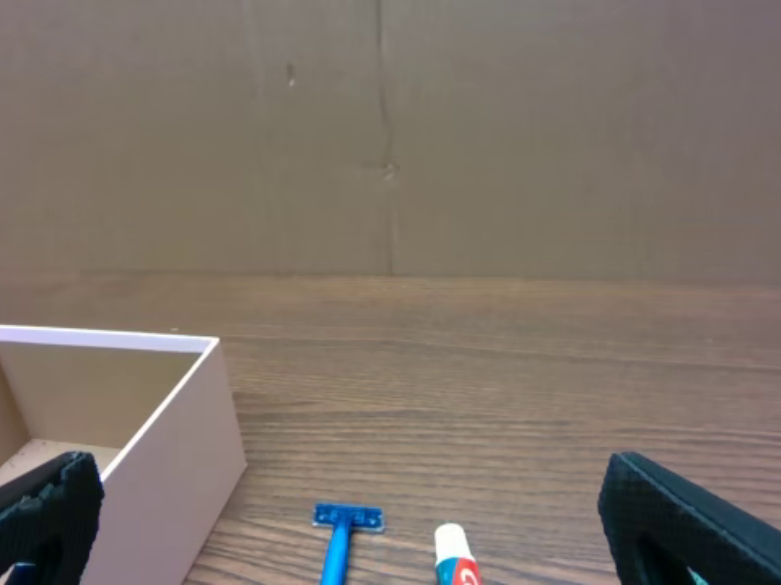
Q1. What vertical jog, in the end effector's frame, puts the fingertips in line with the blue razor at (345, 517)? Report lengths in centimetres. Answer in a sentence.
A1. The TCP, moving up or down in the gripper frame to center on the blue razor at (345, 517), needs to go 18 centimetres down.

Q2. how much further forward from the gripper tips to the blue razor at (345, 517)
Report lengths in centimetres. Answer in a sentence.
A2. The axial distance from the jaws to the blue razor at (345, 517) is 16 centimetres.

